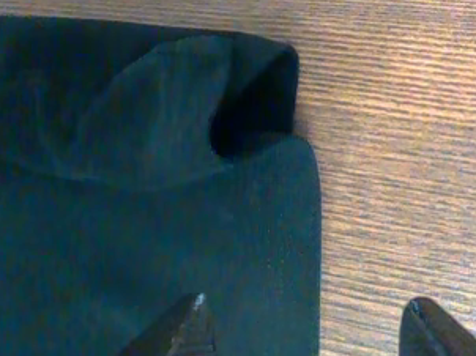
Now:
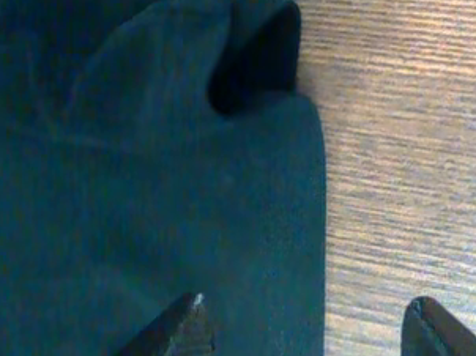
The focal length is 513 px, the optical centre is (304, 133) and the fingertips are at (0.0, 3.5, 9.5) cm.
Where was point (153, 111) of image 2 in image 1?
[156, 150]
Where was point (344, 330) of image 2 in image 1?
out of view
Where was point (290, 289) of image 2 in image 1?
[286, 325]
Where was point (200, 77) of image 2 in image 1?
[203, 118]
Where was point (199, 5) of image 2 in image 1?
[202, 48]
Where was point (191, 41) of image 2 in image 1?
[194, 83]
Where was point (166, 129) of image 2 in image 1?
[168, 168]
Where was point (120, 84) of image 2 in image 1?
[123, 123]
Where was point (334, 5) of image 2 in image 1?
[331, 50]
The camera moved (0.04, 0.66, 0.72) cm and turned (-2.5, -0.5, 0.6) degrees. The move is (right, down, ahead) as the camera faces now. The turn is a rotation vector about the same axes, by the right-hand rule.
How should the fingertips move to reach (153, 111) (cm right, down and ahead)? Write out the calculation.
Same point in image 1: (156, 150)
Lens distortion: small
With the camera's turn undone = (156, 150) rotated by (2.5, 0.5, -0.6) degrees = (161, 129)
Shift in y = 129 - 111 = 18 px
Pixels from centre = 129 - 133 = -4 px
Depth = (focal length * move down - pixels from centre * move ahead) / shift = (513 * 0.66 - (-4) * 0.72) / 18 = (338.58 - (-2.88)) / 18 = 341.46 / 18 = 19.0 cm
Right of the camera = (x - centre x) * depth / focal length = (153 - 304) * 19.0 / 513 = -5.6 cm
Down from the camera = (y - centre y) * depth / focal length = (111 - 133) * 19.0 / 513 = -0.8 cm
From the fingertips = (right, down, depth) - fingertips = (-5.6, -0.8, 19.0) - (0.0, 3.5, 9.5) = (-5.6, -4.3, 9.5) cm
Between the fingers? no
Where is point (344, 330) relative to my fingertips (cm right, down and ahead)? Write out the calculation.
Same point in image 1: out of view, so can't triangulate
Depth ~ 18.5 cm
Right of the camera = (x - centre x) * depth / focal length = (344 - 304) * 18.5 / 513 = 1.4 cm
Down from the camera = (y - centre y) * depth / focal length = (330 - 133) * 18.5 / 513 = 7.1 cm
From the fingertips = (right, down, depth) - fingertips = (1.4, 7.1, 18.5) - (0.0, 3.5, 9.5) = (1.4, 3.6, 9.0) cm
Between the fingers? no
